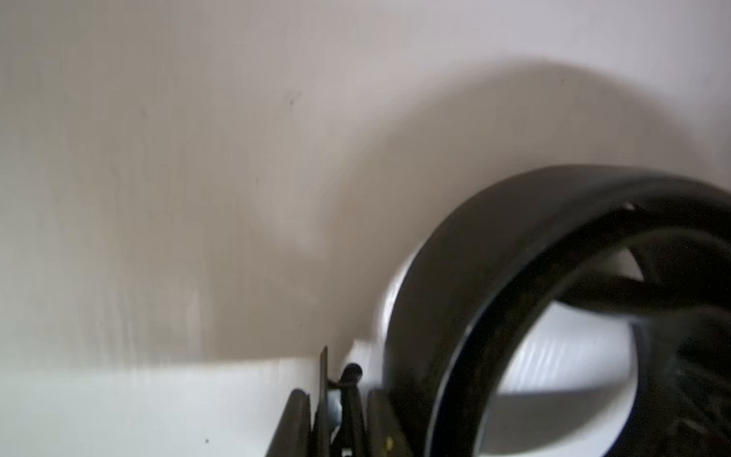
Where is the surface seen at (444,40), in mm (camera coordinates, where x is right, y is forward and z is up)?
(21, 88, 47)

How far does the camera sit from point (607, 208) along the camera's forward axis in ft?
0.287

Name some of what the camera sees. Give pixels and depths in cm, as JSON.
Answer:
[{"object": "coil", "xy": [429, 286], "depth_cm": 9.8}]

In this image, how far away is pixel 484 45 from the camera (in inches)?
3.56

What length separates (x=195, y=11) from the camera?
0.073 metres

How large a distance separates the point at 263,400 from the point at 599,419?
0.488 feet

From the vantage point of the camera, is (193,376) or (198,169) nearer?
(198,169)

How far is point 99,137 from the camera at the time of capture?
0.247ft

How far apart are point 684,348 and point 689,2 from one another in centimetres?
11.2

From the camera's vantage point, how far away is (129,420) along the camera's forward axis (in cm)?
10.1

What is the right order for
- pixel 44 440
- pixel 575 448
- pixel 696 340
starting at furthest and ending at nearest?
pixel 575 448 → pixel 696 340 → pixel 44 440

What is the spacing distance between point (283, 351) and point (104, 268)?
0.193ft

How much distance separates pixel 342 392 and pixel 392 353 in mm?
21

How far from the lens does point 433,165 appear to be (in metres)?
0.099

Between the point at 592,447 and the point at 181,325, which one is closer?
the point at 181,325

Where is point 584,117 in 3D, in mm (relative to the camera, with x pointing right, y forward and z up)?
(67, 105, 32)

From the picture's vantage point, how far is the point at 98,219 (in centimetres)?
8.1

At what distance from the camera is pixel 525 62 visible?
95 millimetres
